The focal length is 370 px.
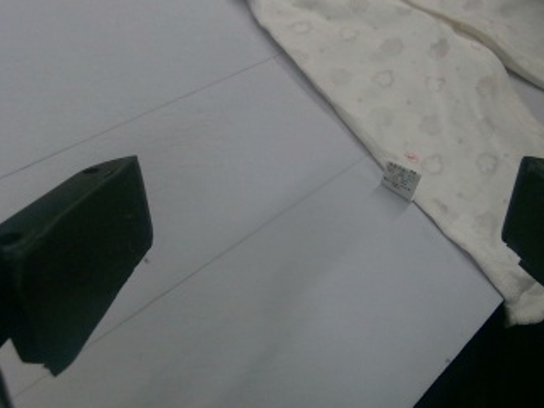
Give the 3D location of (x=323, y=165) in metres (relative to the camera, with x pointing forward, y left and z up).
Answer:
(0.209, -0.030, 0.022)

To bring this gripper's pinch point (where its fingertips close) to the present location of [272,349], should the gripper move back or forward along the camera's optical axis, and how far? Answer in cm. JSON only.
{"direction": "forward", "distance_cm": 5.4}

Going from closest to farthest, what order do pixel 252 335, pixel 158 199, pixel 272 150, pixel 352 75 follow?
1. pixel 252 335
2. pixel 158 199
3. pixel 272 150
4. pixel 352 75

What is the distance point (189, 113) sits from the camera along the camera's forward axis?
8.47 inches

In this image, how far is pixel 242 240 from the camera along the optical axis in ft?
0.600

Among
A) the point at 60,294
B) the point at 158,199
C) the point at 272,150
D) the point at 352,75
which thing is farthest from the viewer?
the point at 352,75

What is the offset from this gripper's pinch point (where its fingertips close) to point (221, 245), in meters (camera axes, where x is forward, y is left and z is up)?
(0.074, 0.037, -0.025)

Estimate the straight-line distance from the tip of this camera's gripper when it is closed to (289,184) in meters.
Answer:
0.094

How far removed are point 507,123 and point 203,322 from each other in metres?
0.226

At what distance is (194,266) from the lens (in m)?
0.175

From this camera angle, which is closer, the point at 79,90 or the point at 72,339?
the point at 72,339

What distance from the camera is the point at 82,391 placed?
5.80 inches

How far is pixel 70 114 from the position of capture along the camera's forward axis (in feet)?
0.673

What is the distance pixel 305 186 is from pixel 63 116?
13.4cm

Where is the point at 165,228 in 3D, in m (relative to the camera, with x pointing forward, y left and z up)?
(0.182, 0.051, -0.012)

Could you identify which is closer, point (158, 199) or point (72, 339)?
point (72, 339)

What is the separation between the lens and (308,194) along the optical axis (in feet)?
0.654

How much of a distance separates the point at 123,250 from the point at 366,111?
18.4 cm

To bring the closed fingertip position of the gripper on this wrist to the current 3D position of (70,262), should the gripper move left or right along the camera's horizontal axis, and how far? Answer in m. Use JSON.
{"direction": "left", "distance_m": 0.048}

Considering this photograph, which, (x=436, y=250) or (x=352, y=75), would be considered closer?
(x=436, y=250)

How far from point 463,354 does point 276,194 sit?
12.1 cm

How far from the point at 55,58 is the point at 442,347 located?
0.857 ft

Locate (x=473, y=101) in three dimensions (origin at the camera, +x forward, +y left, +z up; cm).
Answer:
(23.8, -13.6, 7.0)

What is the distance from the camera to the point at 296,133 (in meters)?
0.217

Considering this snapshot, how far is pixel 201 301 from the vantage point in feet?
0.550

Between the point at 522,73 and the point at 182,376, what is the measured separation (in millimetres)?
298

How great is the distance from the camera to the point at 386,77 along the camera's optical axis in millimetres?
243
